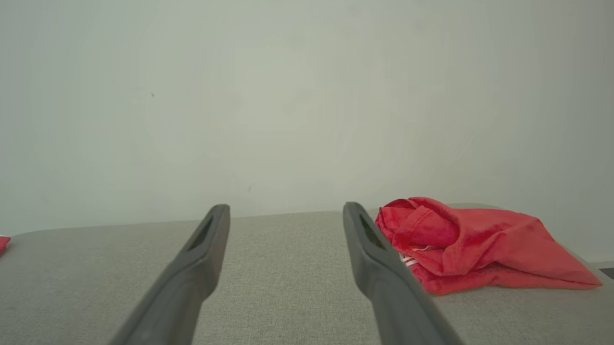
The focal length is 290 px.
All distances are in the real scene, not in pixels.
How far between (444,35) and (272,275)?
572 mm

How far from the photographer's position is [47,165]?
2.268ft

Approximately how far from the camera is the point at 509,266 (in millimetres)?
310

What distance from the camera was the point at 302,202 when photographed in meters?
0.703

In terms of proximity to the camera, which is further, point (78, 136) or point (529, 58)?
point (78, 136)

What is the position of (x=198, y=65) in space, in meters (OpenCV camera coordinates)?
(-0.235, -0.231, 0.614)

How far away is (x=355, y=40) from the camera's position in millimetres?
596

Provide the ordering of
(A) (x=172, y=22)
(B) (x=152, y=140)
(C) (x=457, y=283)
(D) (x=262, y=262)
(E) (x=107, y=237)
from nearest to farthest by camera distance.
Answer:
(C) (x=457, y=283), (D) (x=262, y=262), (E) (x=107, y=237), (A) (x=172, y=22), (B) (x=152, y=140)

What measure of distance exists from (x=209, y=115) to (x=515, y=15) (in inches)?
26.31

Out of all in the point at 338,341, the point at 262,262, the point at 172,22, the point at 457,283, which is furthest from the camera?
the point at 172,22

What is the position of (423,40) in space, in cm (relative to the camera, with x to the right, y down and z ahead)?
(23.8, -26.8, 59.5)

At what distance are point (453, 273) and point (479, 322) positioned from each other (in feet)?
0.155

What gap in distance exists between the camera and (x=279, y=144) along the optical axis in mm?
661

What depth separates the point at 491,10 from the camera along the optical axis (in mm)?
576

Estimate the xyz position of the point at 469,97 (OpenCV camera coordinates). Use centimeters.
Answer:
(34.6, -15.9, 62.4)

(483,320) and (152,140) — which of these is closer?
(483,320)

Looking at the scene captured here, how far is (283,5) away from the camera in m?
0.581

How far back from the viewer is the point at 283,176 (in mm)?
684

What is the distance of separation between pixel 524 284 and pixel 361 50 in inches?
19.36

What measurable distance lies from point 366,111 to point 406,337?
1.994 feet

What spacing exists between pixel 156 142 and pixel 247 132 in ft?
0.728

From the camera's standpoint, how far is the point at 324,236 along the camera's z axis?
0.429 meters

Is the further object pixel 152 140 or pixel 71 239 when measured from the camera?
pixel 152 140
